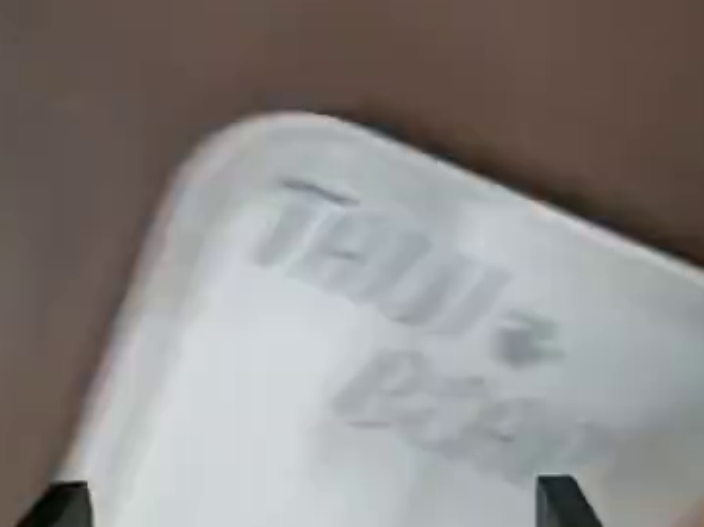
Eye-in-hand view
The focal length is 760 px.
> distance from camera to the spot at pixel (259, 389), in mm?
I'd say 204 millimeters.
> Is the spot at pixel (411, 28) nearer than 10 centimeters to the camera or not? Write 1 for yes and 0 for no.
0
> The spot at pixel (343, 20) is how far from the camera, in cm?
19.2 centimeters from the camera.
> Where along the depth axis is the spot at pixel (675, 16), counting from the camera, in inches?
The spot at pixel (675, 16) sits about 7.3 inches away.
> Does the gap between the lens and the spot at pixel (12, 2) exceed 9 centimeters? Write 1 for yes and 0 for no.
1
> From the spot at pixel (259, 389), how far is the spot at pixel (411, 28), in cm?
Straight line: 10.3 centimeters.
